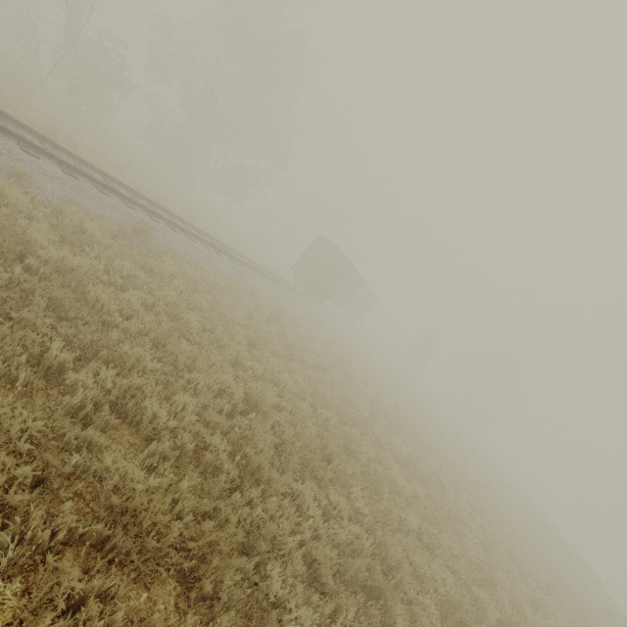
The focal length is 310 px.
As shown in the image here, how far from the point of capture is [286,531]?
4.24 metres

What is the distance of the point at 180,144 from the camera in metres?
27.5

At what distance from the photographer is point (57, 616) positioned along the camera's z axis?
254cm

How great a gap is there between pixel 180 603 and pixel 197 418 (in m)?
2.23

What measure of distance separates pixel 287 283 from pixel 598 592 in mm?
25777

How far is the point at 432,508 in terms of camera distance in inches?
360

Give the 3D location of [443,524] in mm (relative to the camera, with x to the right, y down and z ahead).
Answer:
(3397, 5524, 8203)

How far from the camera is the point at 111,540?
10.1ft

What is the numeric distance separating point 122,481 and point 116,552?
2.24ft

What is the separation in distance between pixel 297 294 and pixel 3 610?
899 inches

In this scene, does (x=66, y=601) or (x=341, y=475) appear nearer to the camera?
(x=66, y=601)

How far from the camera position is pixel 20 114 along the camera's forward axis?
38.3 ft

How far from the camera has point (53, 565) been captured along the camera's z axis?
276 cm

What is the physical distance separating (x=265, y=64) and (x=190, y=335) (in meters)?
28.4

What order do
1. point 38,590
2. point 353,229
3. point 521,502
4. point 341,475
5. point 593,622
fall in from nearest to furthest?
point 38,590
point 341,475
point 593,622
point 521,502
point 353,229

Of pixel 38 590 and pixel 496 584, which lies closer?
pixel 38 590

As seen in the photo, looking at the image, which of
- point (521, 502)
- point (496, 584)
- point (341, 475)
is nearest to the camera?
point (341, 475)

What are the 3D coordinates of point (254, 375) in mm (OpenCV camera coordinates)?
(-1597, 1676, 8445)

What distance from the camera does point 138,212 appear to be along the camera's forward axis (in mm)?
11219

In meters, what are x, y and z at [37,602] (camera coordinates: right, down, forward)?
(-2.20, 2.31, 2.50)

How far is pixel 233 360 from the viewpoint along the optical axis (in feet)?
26.9

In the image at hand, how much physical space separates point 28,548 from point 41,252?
489 centimetres

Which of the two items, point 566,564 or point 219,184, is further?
point 219,184
